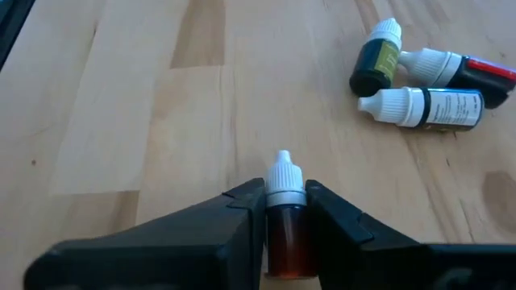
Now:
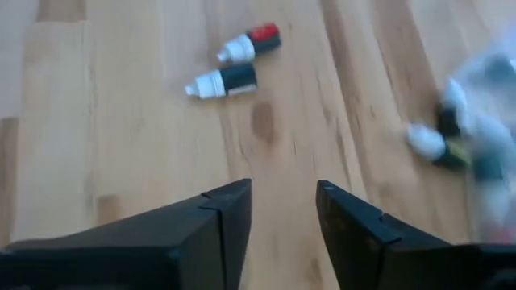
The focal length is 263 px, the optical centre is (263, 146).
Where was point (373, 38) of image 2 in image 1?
out of view
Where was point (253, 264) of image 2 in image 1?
out of view
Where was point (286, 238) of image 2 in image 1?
out of view
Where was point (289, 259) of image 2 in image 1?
out of view
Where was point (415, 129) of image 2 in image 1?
out of view
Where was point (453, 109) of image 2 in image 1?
out of view
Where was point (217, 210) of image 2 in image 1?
on the gripper
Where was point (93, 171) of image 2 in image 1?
hidden
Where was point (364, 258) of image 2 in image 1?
on the gripper
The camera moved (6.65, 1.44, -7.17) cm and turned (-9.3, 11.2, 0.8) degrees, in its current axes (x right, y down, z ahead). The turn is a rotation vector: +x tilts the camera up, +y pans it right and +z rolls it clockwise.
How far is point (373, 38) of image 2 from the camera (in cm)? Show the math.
In image 1: out of view, so can't triangulate
Depth ≈ 22.1 cm
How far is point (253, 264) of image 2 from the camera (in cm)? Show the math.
In image 1: out of view, so can't triangulate
Depth ≈ 16.1 cm
